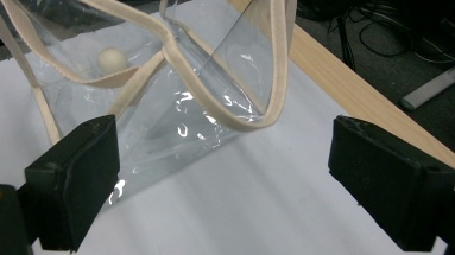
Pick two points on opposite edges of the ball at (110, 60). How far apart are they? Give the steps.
True size ≈ 4.0 cm
Edges: (99, 64), (125, 56)
Size in pixels = √((125 - 99)² + (64 - 56)²) = 27 px
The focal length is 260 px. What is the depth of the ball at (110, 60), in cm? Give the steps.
Distance from the camera = focal length · true size / size in pixels = 260 · 4.0 / 27 = 38.5 cm
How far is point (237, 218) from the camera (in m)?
0.272
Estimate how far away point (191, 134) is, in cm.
32.5
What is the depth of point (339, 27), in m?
1.438
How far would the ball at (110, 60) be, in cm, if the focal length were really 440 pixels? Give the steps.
Distance from the camera = focal length · true size / size in pixels = 440 · 4.0 / 27 = 65.2 cm
